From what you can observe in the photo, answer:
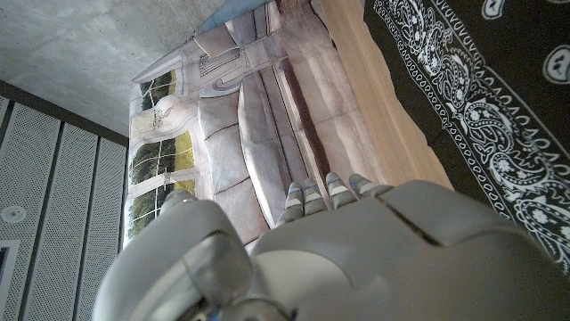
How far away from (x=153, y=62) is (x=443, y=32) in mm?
1158

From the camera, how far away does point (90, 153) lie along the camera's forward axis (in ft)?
4.20

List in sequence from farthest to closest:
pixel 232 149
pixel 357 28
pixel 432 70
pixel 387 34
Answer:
pixel 232 149
pixel 357 28
pixel 387 34
pixel 432 70

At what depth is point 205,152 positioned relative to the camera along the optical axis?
70.8 centimetres

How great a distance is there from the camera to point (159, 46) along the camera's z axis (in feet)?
3.29

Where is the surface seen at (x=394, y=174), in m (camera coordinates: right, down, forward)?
(0.269, 0.019, 0.470)

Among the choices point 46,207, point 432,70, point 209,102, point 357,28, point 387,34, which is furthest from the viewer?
point 46,207

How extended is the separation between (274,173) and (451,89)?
1.382 feet

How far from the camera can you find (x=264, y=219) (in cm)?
55.8

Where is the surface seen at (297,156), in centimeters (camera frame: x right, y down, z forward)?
(5.1, -2.5, 59.1)

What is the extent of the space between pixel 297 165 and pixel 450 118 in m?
0.38

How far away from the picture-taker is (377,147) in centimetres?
53.9

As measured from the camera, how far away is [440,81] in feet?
0.80

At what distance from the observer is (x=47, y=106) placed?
1151mm

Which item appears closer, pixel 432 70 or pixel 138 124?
pixel 432 70

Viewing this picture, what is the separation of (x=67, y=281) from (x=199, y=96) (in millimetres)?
1156

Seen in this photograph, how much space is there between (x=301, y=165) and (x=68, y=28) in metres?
1.16

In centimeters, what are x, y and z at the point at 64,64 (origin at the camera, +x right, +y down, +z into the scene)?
(-108.4, -46.4, 99.3)

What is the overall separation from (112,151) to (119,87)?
1.524 feet

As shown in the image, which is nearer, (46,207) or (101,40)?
(101,40)

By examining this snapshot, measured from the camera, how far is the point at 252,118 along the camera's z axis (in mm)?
679

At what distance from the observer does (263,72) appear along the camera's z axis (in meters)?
0.75

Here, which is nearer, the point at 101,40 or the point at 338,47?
the point at 338,47
